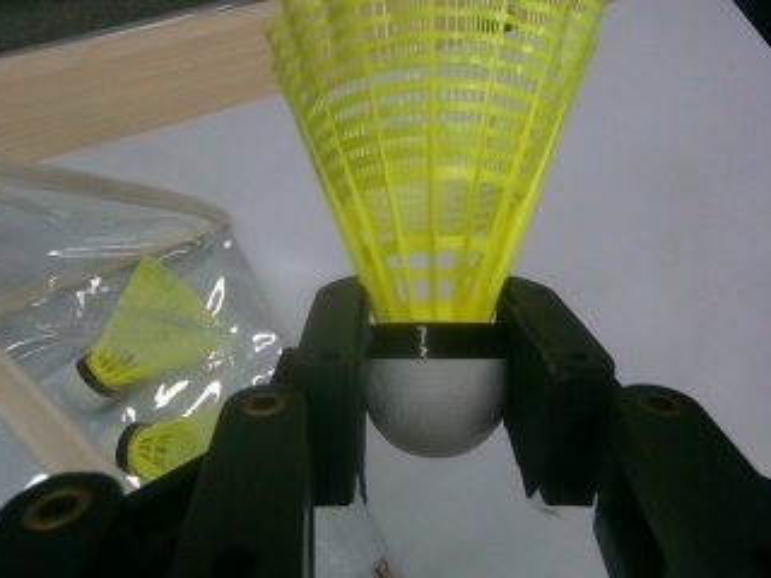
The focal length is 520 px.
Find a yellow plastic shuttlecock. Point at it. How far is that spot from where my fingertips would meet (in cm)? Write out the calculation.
Where the fingertips would meet: at (428, 319), depth ≈ 11.2 cm
Yellow plastic shuttlecock: at (162, 333), depth ≈ 26.8 cm
Forward = object depth - fingertip depth = 26.8 - 11.2 = 15.6 cm
Right of the fingertips ≈ -12.2 cm
Down from the fingertips ≈ 1.7 cm
Total distance = √(forward² + right² + down²) = √(15.6² + (-12.2)² + 1.7²) = 19.9 cm
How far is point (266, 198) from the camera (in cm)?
34.1
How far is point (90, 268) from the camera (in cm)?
29.8
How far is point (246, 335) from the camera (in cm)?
30.7
